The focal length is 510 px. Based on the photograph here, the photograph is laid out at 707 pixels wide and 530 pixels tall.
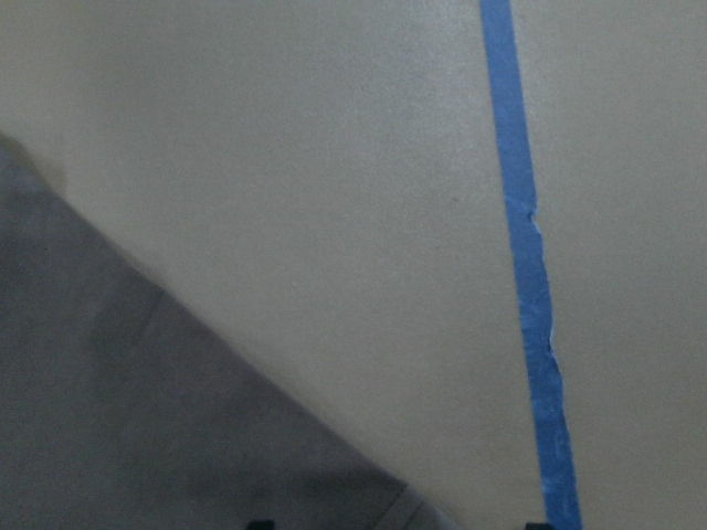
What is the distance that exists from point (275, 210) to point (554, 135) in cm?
9.5

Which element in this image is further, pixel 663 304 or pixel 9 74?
pixel 9 74

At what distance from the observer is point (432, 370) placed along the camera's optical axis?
160mm

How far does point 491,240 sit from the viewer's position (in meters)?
0.16

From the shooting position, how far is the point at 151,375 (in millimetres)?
168

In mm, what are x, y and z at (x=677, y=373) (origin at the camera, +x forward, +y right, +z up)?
(154, 97, -33)

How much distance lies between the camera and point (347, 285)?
0.546 ft

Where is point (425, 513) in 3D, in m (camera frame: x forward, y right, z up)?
(0.154, 0.021, -0.076)

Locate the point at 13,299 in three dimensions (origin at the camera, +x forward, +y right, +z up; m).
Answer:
(0.175, -0.117, -0.013)

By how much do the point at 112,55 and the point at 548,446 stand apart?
199 millimetres

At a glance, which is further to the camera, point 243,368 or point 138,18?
point 138,18

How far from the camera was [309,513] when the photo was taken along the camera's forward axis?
15.7cm

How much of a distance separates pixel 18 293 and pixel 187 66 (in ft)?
0.32

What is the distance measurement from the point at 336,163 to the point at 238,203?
3.6cm

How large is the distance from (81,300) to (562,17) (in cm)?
19.0

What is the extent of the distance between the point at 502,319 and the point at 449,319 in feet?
0.05

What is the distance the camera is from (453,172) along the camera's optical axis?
16.9cm

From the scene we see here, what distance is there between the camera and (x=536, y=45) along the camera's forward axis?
0.17 meters

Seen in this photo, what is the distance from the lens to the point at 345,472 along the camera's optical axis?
0.16m

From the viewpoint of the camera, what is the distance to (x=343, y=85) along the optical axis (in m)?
0.18
